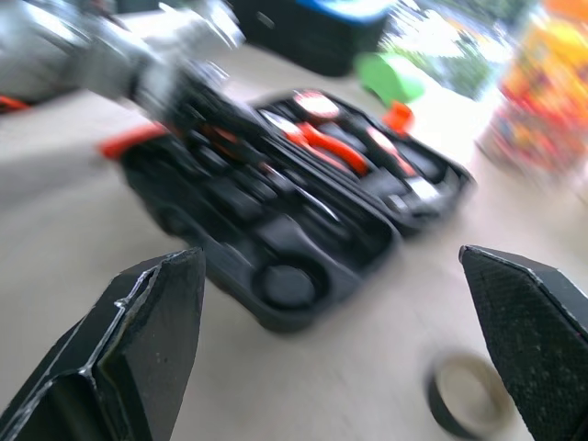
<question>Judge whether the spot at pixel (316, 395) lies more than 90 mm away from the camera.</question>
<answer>Yes</answer>
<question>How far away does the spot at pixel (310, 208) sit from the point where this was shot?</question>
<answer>30.3 cm</answer>
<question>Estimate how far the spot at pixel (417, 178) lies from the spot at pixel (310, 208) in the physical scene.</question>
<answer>11.7 cm</answer>
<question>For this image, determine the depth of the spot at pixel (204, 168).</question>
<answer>32.9 cm</answer>
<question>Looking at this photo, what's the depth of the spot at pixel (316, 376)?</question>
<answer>22.0 cm</answer>
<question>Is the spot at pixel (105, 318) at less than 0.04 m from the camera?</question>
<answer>No</answer>
